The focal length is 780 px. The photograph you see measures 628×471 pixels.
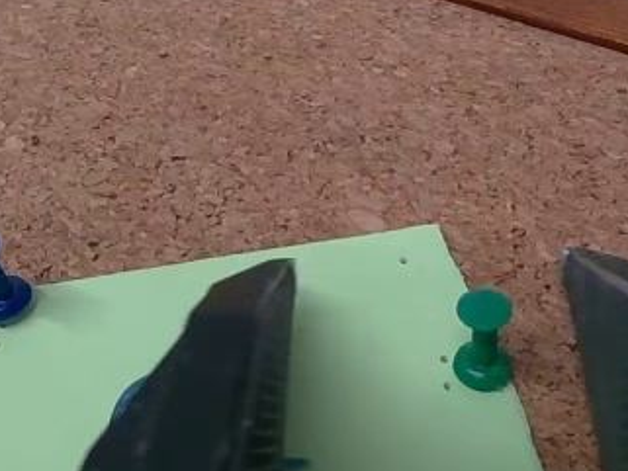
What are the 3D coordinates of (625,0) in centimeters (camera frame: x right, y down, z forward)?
(6.5, -4.9, 15.6)

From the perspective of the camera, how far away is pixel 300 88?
147mm

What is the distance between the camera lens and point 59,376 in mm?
108

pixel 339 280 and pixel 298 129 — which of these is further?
pixel 298 129

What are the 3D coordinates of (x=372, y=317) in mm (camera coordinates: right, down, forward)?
(8, 12, 111)

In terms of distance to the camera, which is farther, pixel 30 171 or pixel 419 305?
pixel 30 171

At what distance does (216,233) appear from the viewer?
0.124 m

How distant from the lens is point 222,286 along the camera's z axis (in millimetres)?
92

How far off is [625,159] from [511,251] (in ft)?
0.097

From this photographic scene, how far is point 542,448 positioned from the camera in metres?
0.096

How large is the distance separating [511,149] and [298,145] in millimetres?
37

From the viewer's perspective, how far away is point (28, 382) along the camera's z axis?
0.353 feet

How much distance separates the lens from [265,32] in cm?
16.0

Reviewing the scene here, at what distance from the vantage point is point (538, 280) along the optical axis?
11.3 cm

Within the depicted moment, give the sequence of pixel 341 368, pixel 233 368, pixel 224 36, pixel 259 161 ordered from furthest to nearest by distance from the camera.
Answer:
pixel 224 36 → pixel 259 161 → pixel 341 368 → pixel 233 368

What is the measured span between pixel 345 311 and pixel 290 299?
1.1 cm

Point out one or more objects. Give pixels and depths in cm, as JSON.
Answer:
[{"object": "green note", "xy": [325, 432], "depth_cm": 10.0}]

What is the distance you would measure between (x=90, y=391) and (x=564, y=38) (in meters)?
0.111
